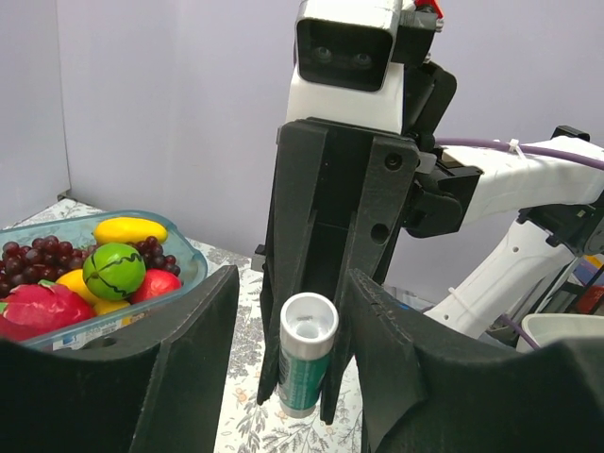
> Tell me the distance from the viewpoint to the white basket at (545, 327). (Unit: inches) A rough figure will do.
29 inches
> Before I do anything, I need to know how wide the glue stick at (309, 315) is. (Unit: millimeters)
17 millimeters
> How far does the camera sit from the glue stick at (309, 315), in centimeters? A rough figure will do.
13 centimeters
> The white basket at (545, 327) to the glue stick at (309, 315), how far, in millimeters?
810 millimeters
